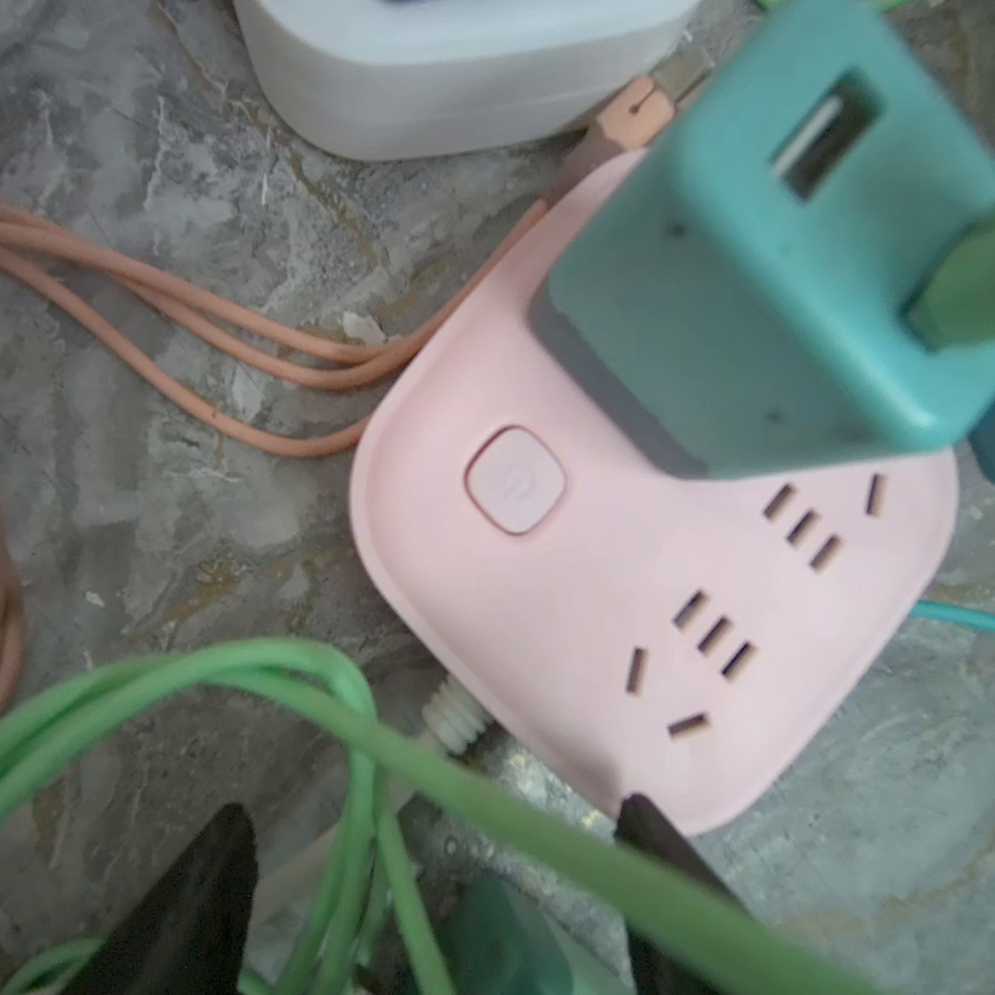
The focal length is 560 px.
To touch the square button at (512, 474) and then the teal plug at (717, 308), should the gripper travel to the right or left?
right
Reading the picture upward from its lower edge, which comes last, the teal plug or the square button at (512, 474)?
the teal plug
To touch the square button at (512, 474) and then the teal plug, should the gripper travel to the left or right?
right
